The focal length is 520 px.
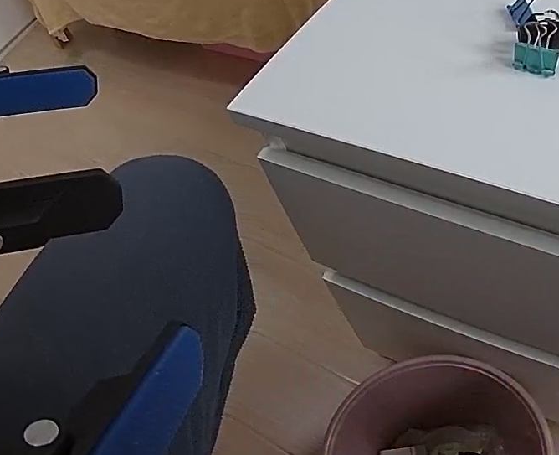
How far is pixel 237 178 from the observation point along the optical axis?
0.98 meters

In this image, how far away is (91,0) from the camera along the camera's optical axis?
119.0 centimetres

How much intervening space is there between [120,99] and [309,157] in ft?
3.58

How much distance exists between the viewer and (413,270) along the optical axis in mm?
366

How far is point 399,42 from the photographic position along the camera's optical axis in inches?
12.16

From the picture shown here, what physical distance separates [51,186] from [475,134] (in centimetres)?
20.4

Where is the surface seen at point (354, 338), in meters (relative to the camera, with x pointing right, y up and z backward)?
(0.103, -0.161, -0.726)

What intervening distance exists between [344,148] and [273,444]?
52.8 centimetres

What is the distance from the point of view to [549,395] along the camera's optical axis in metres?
0.43

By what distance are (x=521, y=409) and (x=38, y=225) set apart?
17.31 inches

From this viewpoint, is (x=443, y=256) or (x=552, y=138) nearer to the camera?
(x=552, y=138)

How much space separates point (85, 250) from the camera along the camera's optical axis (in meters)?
0.31

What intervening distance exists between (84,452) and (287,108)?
0.26 metres

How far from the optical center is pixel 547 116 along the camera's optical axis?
0.780 feet

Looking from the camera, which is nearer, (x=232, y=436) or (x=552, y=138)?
(x=552, y=138)

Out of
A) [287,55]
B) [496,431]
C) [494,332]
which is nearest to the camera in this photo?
[287,55]

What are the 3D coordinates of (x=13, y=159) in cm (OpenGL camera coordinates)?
(-77.6, 17.0, -133.3)

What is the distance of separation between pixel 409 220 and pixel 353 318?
272 mm

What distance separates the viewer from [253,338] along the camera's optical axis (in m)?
0.78

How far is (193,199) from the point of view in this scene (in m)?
0.35

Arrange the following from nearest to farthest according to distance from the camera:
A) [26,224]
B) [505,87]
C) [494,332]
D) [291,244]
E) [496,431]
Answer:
[26,224] < [505,87] < [494,332] < [496,431] < [291,244]

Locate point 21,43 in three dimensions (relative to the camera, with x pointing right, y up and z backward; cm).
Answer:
(-110.0, 69.6, -183.3)

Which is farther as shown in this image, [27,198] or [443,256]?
[443,256]
